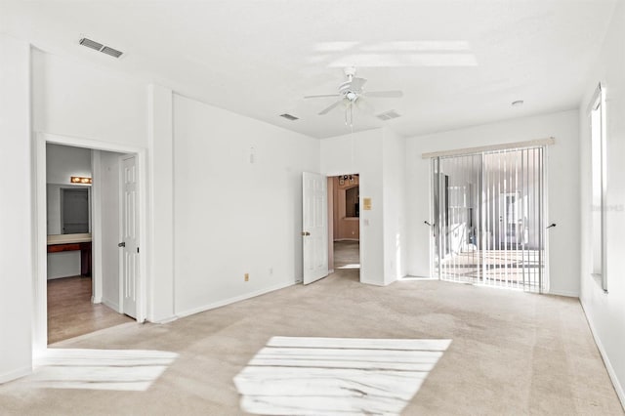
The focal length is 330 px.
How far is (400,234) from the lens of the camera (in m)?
6.36

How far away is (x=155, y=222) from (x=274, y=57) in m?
2.34

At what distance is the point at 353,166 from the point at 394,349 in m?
3.75

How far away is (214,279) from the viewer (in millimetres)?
4586

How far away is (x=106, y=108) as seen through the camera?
140 inches

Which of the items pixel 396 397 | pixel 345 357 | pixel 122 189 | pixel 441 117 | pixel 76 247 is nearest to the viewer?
pixel 396 397

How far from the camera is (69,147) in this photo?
609 centimetres

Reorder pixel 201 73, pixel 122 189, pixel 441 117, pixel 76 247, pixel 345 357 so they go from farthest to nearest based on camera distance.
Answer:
1. pixel 76 247
2. pixel 441 117
3. pixel 122 189
4. pixel 201 73
5. pixel 345 357

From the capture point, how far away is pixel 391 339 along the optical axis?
135 inches

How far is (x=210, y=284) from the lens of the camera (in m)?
4.53

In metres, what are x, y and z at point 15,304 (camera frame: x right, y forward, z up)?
(-2.53, 2.78, -0.82)

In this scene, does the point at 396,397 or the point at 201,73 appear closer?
the point at 396,397

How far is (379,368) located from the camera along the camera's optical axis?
2797mm

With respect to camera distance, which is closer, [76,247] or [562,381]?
[562,381]

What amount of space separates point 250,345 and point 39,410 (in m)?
1.63

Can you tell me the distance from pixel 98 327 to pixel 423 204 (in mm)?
5547

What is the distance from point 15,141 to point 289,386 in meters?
3.06

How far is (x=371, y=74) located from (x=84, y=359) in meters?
3.99

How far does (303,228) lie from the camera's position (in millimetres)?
5941

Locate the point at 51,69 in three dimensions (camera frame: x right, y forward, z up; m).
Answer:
(-2.51, 3.13, 1.33)

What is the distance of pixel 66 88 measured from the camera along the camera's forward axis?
3238 millimetres

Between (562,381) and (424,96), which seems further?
(424,96)

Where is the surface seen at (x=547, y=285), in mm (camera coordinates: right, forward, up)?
(3715, 5160, -1228)
